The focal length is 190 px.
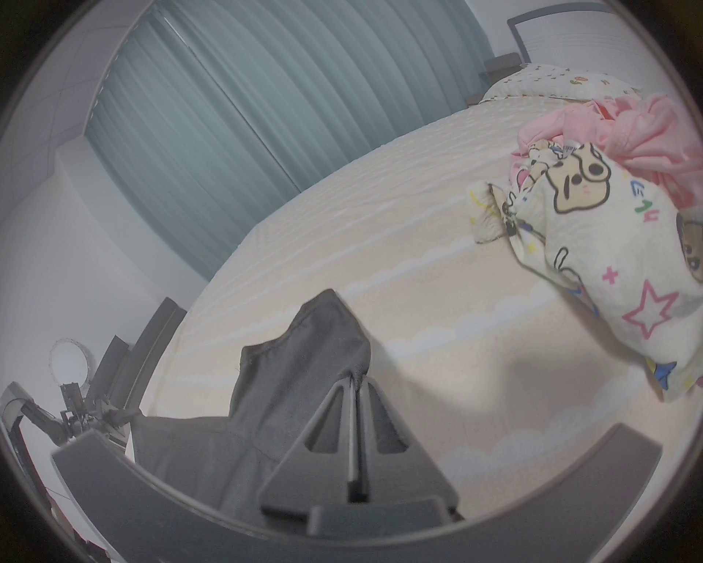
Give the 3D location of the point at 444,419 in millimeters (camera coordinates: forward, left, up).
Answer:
(82, -50, -74)

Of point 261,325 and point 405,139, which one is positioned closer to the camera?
point 261,325

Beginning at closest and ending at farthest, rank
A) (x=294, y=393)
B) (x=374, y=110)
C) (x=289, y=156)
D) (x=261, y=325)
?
(x=294, y=393) < (x=261, y=325) < (x=374, y=110) < (x=289, y=156)

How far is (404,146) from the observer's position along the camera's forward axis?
55.9cm

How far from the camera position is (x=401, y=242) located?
0.665 feet

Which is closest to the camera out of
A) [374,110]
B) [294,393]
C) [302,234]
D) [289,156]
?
[294,393]

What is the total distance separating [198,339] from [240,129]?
1423mm

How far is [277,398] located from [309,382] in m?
0.032

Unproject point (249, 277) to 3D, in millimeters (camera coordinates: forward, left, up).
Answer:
(422, 246, 11)

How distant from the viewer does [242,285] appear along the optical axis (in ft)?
1.364

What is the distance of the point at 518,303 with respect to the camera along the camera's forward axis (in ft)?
0.320

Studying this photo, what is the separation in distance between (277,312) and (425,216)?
0.224m

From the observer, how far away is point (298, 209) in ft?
2.242

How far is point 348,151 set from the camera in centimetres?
110.3

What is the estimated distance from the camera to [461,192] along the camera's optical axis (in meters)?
0.206

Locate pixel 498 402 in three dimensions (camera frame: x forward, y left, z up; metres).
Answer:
(0.072, -0.076, -0.062)

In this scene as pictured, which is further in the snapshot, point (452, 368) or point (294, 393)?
point (294, 393)

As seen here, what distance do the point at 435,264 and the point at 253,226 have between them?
1743 millimetres

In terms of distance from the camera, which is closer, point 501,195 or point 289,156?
point 501,195

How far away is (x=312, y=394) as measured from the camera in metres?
0.120

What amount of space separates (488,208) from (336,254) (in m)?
0.190

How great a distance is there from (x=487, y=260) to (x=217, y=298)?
0.618 meters

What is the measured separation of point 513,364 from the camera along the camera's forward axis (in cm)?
8.0
